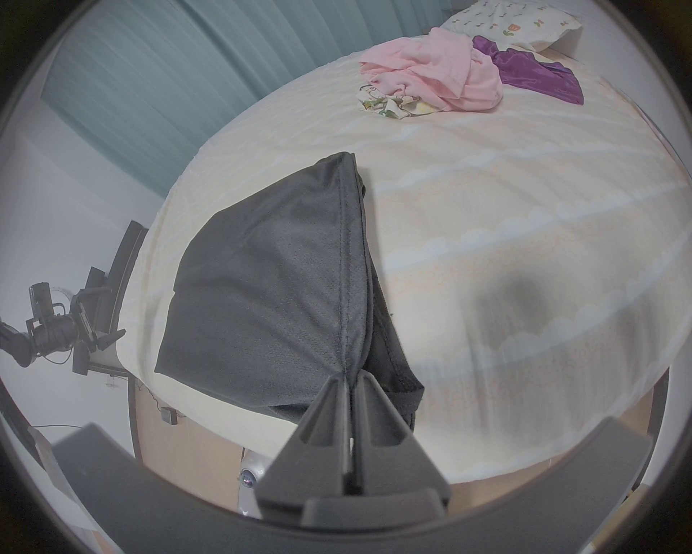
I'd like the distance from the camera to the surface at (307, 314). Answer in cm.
12.6
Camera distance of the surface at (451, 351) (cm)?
9.6
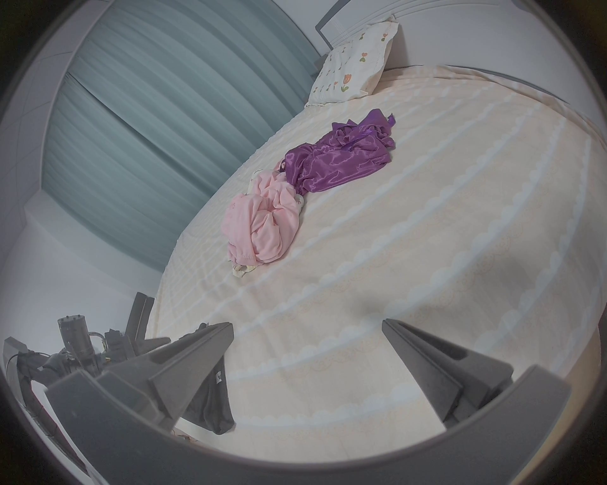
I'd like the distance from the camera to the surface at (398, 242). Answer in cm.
18.1
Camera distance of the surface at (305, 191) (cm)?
35.2
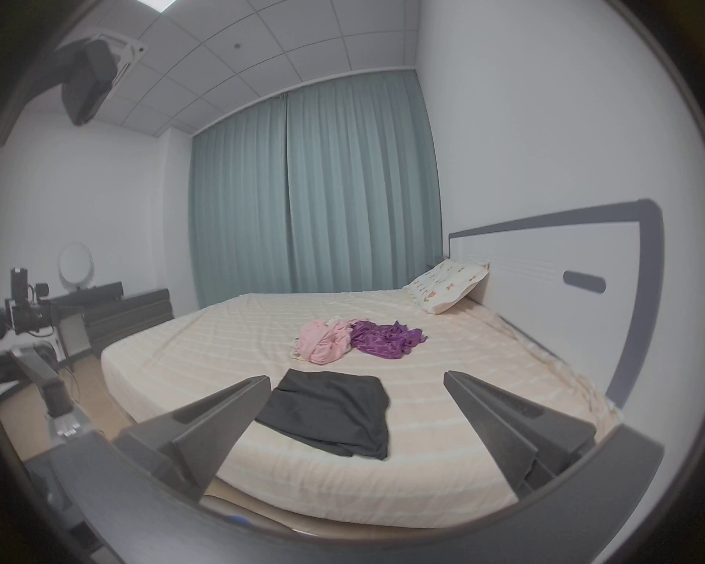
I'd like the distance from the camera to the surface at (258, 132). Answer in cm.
184.4
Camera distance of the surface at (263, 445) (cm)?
29.4
